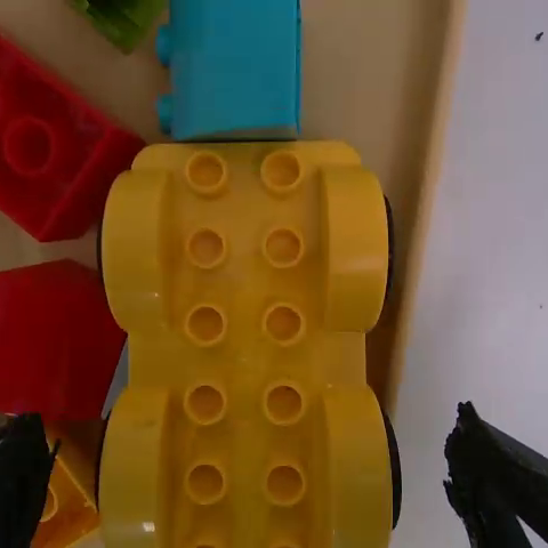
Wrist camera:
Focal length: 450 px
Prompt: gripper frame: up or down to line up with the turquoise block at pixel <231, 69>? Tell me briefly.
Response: Go up.

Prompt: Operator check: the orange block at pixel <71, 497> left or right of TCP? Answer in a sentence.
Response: Aligning the TCP with the orange block at pixel <71, 497> requires a shift to the left.

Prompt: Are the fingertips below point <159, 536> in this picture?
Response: No.

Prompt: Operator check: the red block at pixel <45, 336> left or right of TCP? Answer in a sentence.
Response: Aligning the TCP with the red block at pixel <45, 336> requires a shift to the left.

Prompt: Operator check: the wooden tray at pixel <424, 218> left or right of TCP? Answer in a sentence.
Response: Aligning the TCP with the wooden tray at pixel <424, 218> requires a shift to the right.

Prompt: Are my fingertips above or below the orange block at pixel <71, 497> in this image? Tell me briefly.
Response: In the image, the fingertips are above the orange block at pixel <71, 497>.

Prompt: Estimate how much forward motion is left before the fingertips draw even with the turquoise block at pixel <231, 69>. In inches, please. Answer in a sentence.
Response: Counting only the direction the gripper points, the turquoise block at pixel <231, 69> is ahead of the jaw tips by 1.1 in.

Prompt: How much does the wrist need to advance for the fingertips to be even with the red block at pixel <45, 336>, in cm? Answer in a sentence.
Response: To be level with the red block at pixel <45, 336>, the gripper must still advance 1.2 cm.

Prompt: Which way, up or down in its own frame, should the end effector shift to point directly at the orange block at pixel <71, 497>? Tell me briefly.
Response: You'd move down.

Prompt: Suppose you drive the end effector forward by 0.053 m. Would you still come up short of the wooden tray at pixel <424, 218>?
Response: no

